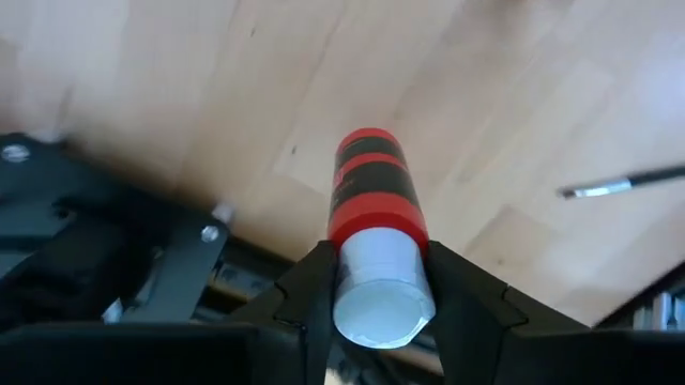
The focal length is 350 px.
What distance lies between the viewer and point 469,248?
237 millimetres

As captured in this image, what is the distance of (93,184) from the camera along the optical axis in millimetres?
191

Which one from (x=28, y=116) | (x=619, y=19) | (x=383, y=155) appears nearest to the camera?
(x=383, y=155)

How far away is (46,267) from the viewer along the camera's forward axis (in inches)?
6.19

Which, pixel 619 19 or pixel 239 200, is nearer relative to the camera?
pixel 619 19

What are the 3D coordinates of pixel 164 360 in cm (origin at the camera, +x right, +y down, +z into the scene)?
(-1.9, 1.7, 3.6)

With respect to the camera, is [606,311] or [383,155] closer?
[383,155]

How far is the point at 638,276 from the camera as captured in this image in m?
0.248

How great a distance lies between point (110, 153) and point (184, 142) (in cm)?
4.7

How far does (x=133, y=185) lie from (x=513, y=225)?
233 mm

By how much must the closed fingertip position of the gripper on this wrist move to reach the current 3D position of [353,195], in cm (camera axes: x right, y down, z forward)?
(-0.8, -1.9, 0.2)

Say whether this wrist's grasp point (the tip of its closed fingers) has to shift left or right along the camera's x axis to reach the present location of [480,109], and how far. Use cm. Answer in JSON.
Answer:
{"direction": "right", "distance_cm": 6.3}

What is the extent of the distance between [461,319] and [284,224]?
16.8 cm

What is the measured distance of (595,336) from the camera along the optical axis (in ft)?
0.131

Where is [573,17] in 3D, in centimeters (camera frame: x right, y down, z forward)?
(11.0, -8.6, 16.6)

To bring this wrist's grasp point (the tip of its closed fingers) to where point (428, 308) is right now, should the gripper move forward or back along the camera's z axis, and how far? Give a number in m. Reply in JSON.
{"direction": "back", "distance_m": 0.023}

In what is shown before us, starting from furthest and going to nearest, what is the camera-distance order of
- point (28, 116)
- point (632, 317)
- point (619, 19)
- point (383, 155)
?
point (632, 317)
point (28, 116)
point (619, 19)
point (383, 155)

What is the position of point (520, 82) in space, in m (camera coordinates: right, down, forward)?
(0.092, -0.060, 0.181)

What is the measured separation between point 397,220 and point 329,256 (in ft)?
0.074

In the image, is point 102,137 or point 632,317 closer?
point 102,137

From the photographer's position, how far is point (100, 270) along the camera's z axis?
16.7cm

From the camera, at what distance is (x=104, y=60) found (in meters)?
0.179

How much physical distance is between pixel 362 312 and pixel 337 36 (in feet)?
0.454

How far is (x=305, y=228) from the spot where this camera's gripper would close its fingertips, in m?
0.127

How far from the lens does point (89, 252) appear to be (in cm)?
17.0

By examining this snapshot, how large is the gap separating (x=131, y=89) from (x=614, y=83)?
0.259m

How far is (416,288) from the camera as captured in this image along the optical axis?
0.083 m
